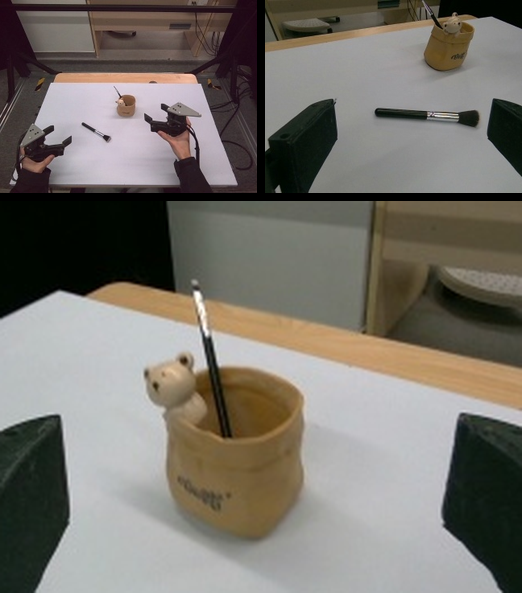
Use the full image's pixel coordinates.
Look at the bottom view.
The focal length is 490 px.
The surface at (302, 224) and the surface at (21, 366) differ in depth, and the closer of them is the surface at (21, 366).
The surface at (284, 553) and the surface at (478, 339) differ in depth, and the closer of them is the surface at (284, 553).
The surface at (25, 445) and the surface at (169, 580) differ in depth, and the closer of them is the surface at (25, 445).
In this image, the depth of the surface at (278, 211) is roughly 1542 millimetres.
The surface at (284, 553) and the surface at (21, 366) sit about 336 millimetres from each other.
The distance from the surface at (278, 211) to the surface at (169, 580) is 1450 millimetres.
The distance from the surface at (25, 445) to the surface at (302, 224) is 1549 millimetres.
